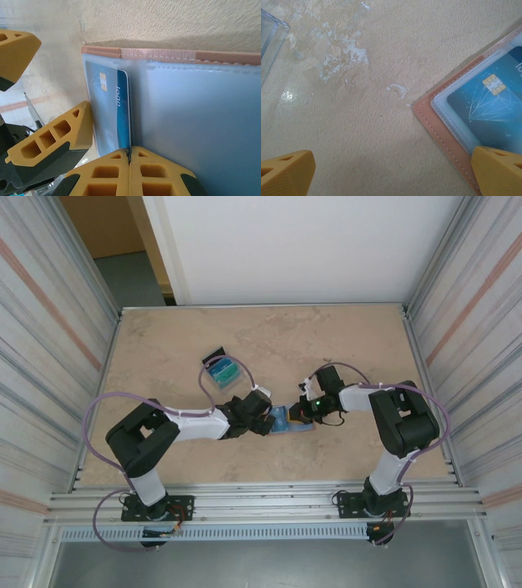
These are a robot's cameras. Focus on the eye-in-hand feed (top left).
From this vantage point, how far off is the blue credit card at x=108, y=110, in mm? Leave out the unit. 107
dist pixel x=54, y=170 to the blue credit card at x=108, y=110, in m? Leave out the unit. 0.059
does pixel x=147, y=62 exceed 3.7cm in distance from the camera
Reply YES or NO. YES
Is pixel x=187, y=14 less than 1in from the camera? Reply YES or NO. NO
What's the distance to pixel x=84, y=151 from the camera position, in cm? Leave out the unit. 13.2
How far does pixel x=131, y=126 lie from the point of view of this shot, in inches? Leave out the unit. 3.8
